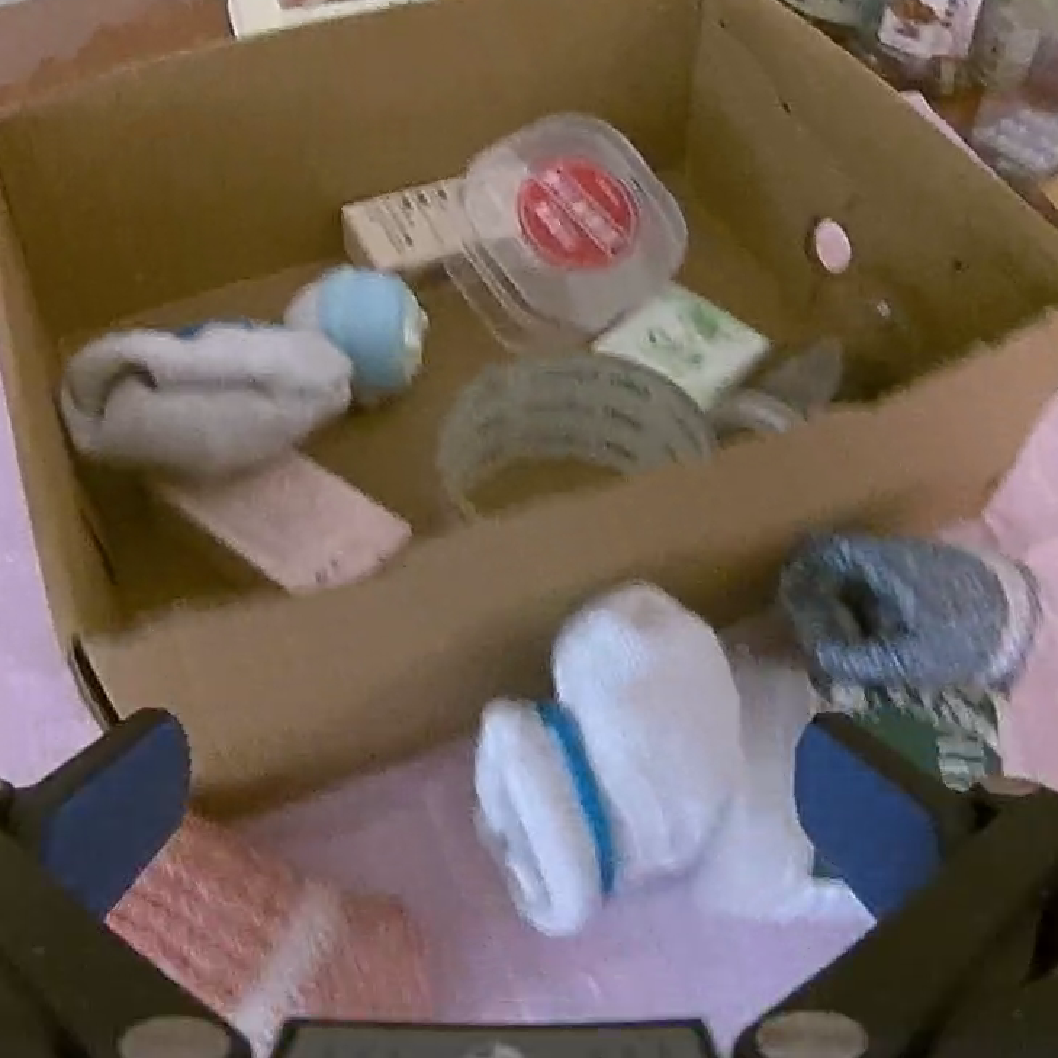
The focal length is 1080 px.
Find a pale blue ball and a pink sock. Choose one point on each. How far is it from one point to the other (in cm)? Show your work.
Pale blue ball: at (369, 330), depth ≈ 34.9 cm
Pink sock: at (275, 932), depth ≈ 23.1 cm
Gap in the image plane ≈ 15.3 cm
Depth gap = 34.9 - 23.1 = 11.8 cm
Straight-line distance = √(gap in the image plane² + depth gap²) = √(15.3² + 11.8²) = 19.3 cm
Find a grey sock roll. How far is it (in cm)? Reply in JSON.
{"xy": [202, 395], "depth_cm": 29.3}
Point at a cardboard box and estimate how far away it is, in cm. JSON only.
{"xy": [530, 573], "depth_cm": 23.2}
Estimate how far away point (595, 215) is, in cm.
36.9
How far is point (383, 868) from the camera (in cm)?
27.4
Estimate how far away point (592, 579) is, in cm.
24.6
